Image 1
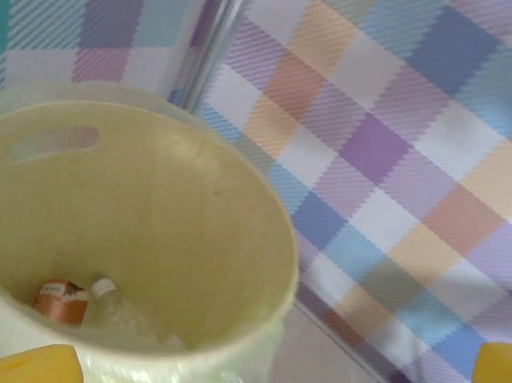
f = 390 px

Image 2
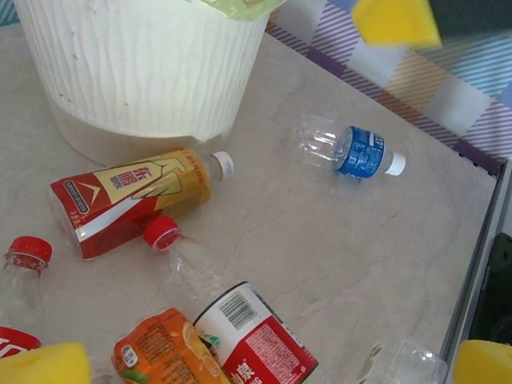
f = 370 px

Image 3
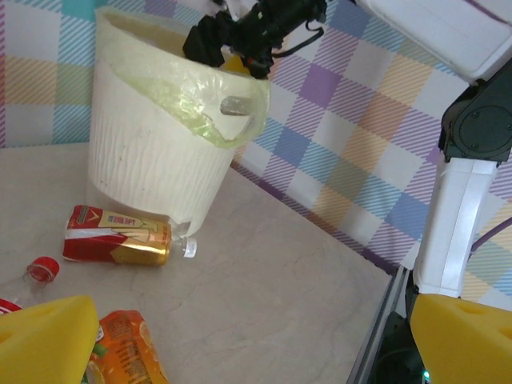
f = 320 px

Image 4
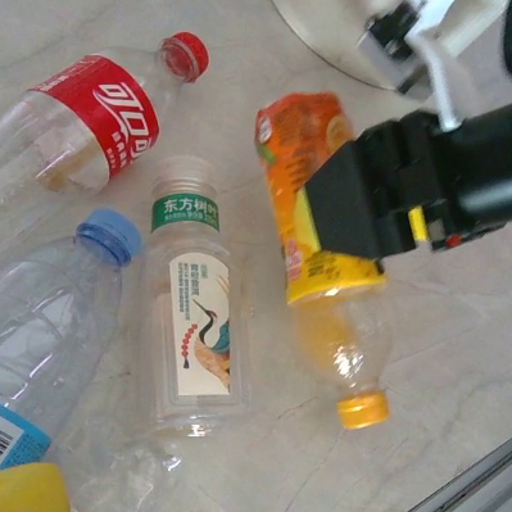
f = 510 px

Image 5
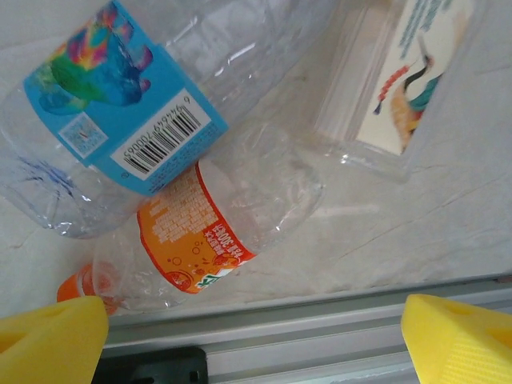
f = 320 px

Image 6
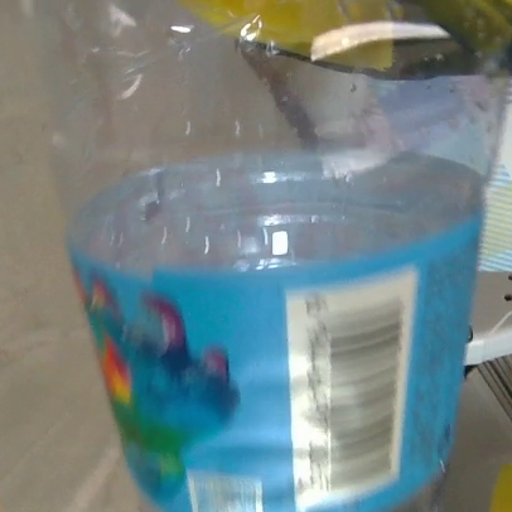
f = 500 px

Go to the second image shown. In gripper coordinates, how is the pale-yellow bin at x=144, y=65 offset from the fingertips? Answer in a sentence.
Measured from the fingertips in the gripper frame, the pale-yellow bin at x=144, y=65 lies 10.2 cm to the left, 5.9 cm up and 25.7 cm forward.
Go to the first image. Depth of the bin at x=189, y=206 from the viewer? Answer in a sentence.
The z-distance from the camera to the bin at x=189, y=206 is 44.7 cm.
